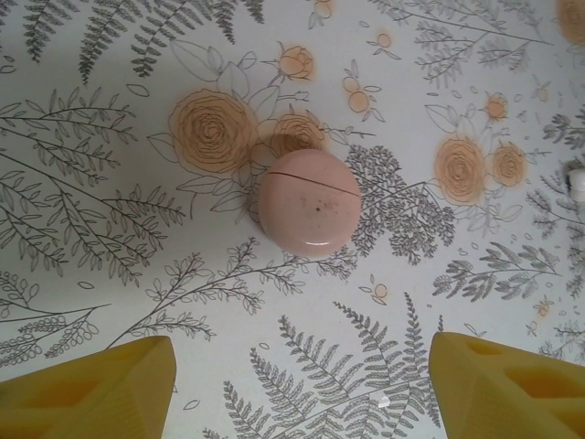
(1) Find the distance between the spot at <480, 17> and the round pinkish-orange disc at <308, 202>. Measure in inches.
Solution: About 7.3 inches apart.
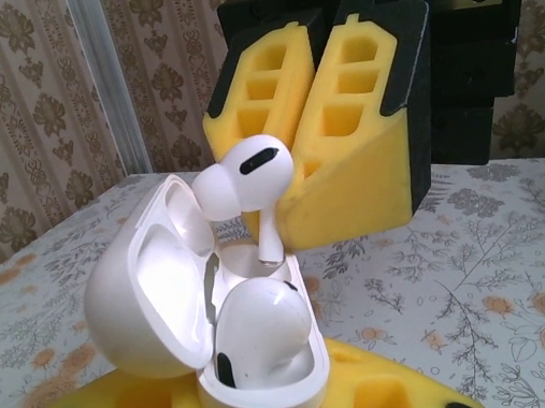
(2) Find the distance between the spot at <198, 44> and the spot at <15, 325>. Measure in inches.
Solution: About 20.2 inches apart.
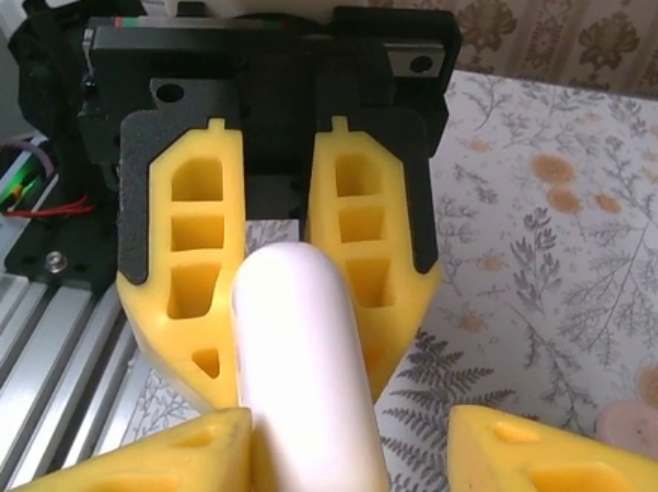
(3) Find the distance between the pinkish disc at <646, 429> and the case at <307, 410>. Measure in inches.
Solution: About 12.1 inches apart.
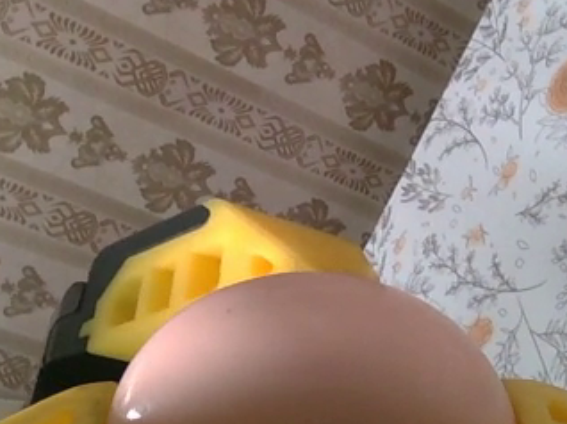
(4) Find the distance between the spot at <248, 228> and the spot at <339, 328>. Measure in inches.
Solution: About 2.1 inches apart.
